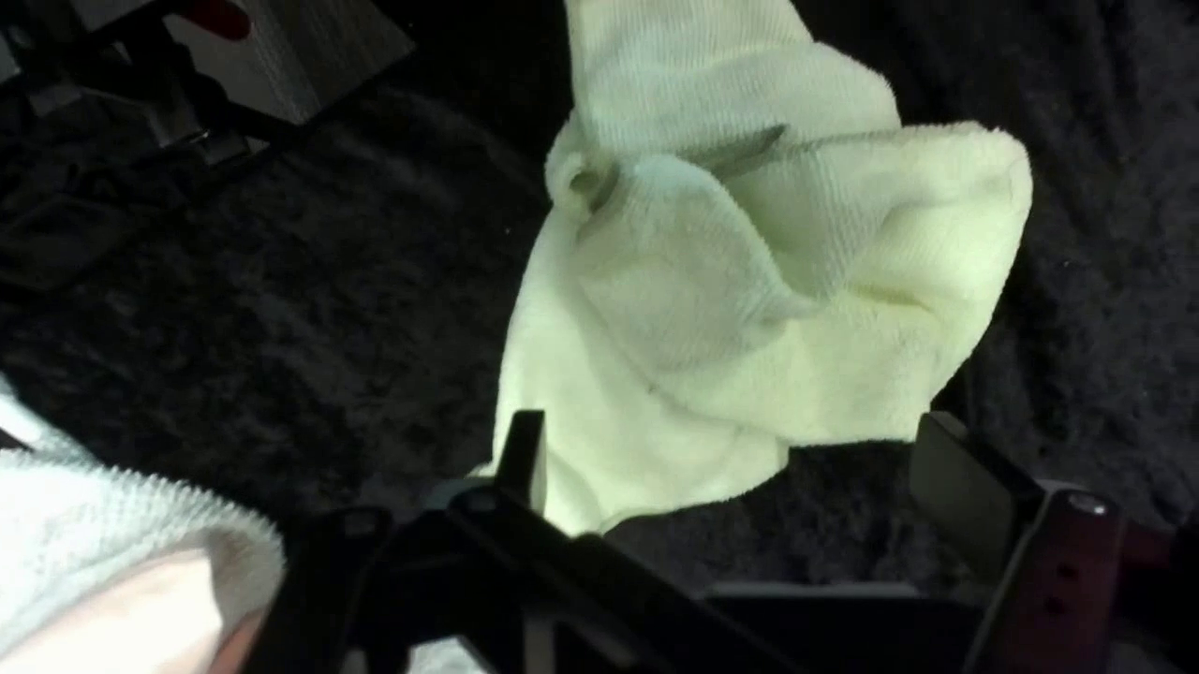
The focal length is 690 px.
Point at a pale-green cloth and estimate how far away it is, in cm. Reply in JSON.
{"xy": [694, 308], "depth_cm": 22.5}
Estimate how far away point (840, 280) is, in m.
0.229
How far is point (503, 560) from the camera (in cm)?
10.0
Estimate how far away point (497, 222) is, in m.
0.274
